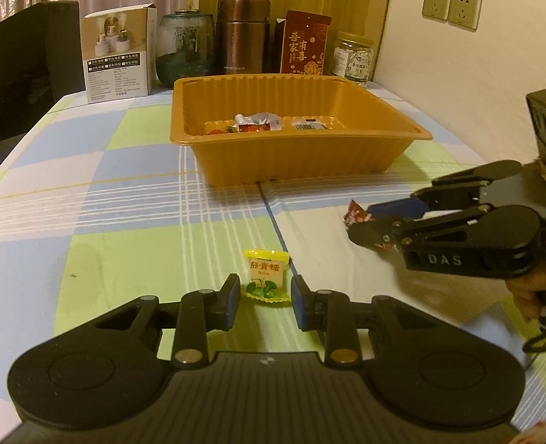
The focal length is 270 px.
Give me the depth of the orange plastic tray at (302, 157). 23.8 centimeters
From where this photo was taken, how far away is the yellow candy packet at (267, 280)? 16.9 centimeters
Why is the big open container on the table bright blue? It isn't blue; it's orange.
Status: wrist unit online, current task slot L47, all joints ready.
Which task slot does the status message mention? L47
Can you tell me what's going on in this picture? Black robot grippers are handling small items on a table with a checked pattern, with an orange bin holding more items and a row of jars and packages behind it.
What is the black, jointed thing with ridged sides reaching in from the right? Another robot gripper
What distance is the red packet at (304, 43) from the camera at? 47.5 centimeters
